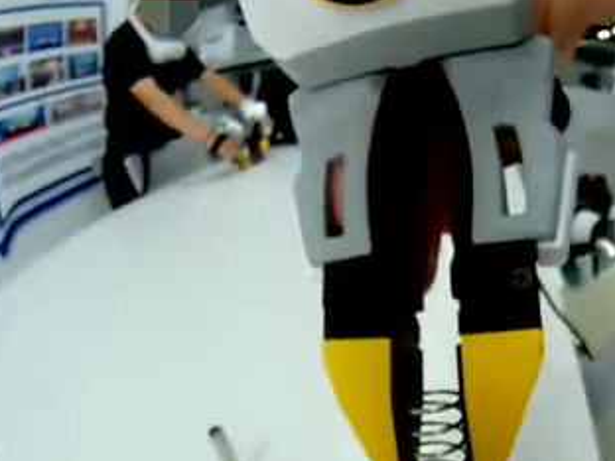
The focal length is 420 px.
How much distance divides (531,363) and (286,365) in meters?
0.34

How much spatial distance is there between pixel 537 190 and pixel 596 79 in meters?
6.09

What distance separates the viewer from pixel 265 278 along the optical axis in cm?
60.4

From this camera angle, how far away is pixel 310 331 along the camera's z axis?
452 mm

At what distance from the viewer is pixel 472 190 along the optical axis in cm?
10.4

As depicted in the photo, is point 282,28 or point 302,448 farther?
point 302,448

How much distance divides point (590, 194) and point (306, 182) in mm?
1066

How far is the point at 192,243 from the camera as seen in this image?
0.81 m

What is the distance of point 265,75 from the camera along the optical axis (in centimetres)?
239.4

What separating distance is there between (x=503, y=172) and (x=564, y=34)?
0.10 meters

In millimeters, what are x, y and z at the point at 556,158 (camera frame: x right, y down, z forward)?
(61, -21, 92)

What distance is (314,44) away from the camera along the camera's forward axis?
0.11m

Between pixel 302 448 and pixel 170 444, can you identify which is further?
pixel 170 444

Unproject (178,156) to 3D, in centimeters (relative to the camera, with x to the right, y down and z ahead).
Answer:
(-53.5, -30.8, 163.9)

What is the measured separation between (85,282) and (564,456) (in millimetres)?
802

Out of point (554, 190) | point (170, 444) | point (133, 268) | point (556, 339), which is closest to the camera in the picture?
point (554, 190)

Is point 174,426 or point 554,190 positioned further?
point 174,426

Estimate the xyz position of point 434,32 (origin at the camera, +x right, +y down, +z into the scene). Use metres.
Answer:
(0.030, -0.055, 0.101)

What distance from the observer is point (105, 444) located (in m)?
0.33

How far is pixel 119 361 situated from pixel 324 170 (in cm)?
44.3

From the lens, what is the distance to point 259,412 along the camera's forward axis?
1.130 ft

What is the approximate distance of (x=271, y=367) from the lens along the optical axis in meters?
0.41

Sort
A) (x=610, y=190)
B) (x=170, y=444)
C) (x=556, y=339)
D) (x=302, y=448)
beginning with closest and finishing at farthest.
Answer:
(x=302, y=448)
(x=170, y=444)
(x=556, y=339)
(x=610, y=190)
